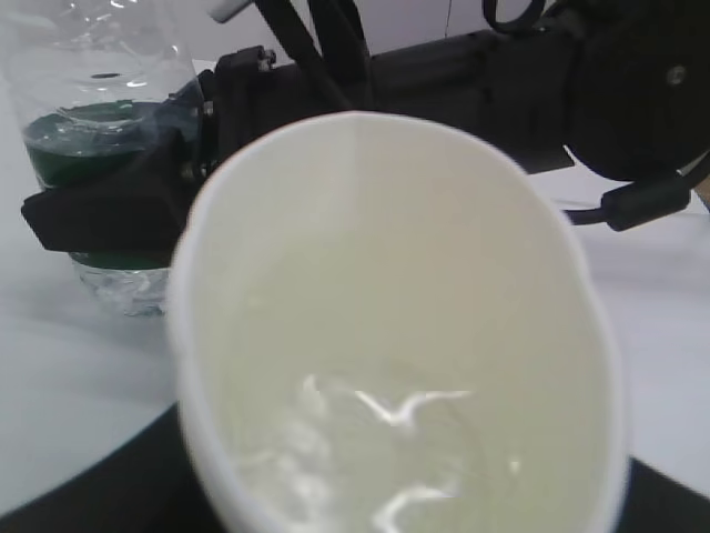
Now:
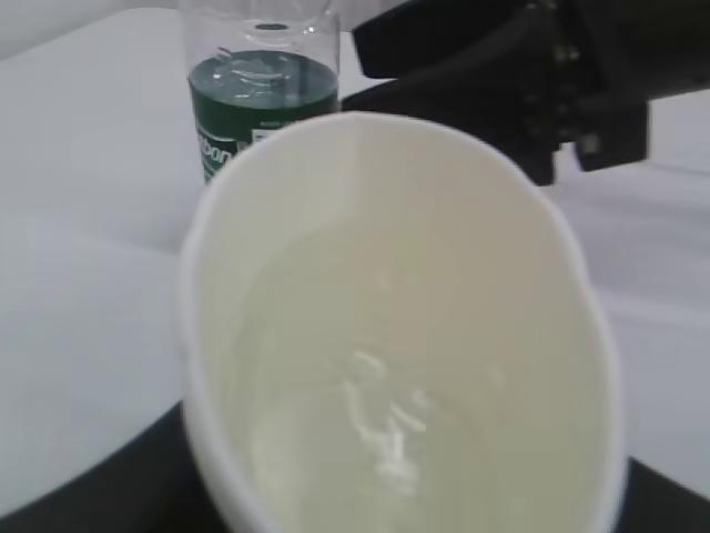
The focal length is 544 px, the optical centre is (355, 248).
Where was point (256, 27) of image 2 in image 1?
[92, 77]
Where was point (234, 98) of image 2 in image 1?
[80, 153]
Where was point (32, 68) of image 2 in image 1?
out of view
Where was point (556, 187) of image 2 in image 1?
hidden
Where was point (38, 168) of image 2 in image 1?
out of view
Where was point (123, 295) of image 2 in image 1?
out of view
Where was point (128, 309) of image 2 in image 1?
out of view
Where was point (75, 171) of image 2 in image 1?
out of view
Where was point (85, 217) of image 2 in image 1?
out of view
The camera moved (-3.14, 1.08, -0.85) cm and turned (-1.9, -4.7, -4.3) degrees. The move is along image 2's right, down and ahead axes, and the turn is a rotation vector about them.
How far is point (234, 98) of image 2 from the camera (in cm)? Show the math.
In image 1: (80, 153)
Lens distortion: small
Without the rotation = (80, 153) rotated by (1.9, 4.7, 4.3) degrees = (140, 120)
Parallax in x = 140 - 234 = -94 px
Pixels from centre = 140 - 355 = -215 px
Depth = (focal length · move right - pixels from centre · move ahead) / parallax = (544 · (-3.14) - (-215) · (-0.85)) / (-94) = (-1708.16 - 182.75) / (-94) = -1890.91 / (-94) = 20.1 cm
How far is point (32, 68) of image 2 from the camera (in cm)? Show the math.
In image 1: out of view, so can't triangulate
Depth ≈ 43.1 cm
